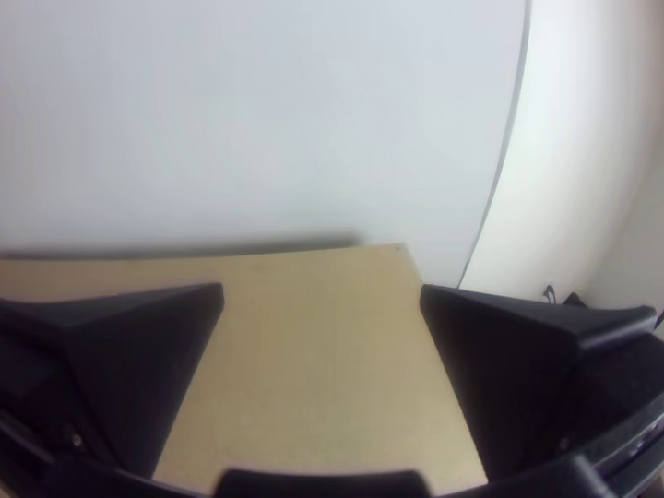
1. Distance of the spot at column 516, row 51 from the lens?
About 51.5 cm.
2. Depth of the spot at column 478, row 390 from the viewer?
About 7.2 cm.
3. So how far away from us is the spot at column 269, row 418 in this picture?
About 40.6 cm.
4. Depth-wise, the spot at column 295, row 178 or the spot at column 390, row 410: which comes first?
The spot at column 390, row 410.
